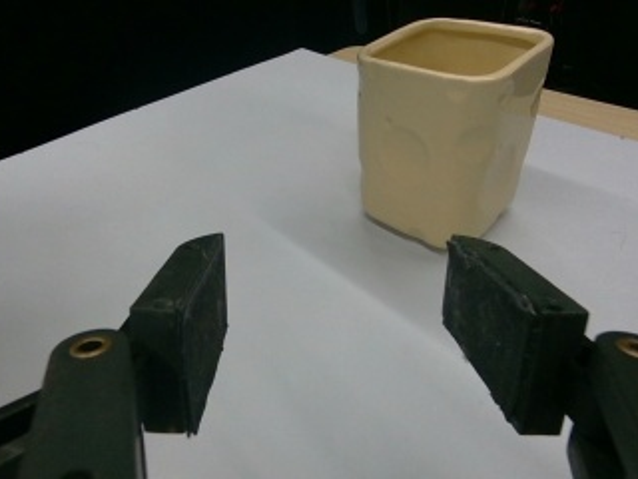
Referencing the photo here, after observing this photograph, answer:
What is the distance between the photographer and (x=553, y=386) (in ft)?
0.243

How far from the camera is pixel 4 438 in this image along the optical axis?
61 millimetres

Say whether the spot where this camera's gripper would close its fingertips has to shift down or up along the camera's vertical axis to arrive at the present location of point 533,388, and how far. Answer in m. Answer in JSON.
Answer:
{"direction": "down", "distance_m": 0.019}

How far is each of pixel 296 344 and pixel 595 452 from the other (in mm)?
167

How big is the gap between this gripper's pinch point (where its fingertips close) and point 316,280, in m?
0.145

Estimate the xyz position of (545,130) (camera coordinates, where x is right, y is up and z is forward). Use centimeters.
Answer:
(18.8, 9.1, 36.8)

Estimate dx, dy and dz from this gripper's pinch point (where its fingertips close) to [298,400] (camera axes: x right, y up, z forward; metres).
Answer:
(-0.014, -0.067, 0.086)

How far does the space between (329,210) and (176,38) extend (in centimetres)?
78.9

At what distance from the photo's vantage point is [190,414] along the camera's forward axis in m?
0.072

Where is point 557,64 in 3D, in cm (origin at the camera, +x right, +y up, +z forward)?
(95.1, 69.8, 176.4)

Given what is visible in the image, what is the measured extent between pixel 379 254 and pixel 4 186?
13.42 inches

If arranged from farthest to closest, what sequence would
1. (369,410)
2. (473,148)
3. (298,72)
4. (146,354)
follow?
(298,72) > (473,148) > (369,410) > (146,354)

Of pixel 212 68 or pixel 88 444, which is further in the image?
pixel 212 68

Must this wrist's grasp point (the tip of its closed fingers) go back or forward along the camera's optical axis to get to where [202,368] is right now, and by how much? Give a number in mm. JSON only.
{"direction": "back", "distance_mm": 34}

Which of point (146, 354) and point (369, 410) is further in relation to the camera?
point (369, 410)

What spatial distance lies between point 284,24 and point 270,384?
105.7cm

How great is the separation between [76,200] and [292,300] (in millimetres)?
221

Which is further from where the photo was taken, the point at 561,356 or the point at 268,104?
the point at 268,104

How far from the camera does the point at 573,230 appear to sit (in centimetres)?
27.1

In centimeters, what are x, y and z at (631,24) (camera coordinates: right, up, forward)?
(100.7, 69.3, 143.6)

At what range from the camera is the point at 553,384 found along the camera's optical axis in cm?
7.4

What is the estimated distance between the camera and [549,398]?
0.075m

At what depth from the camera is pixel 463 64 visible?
26.7cm

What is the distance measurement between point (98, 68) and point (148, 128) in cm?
51.7

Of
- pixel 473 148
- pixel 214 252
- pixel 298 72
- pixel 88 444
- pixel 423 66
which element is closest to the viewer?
pixel 88 444

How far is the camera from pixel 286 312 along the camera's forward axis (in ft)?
0.787

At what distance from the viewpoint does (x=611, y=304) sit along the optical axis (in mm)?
226
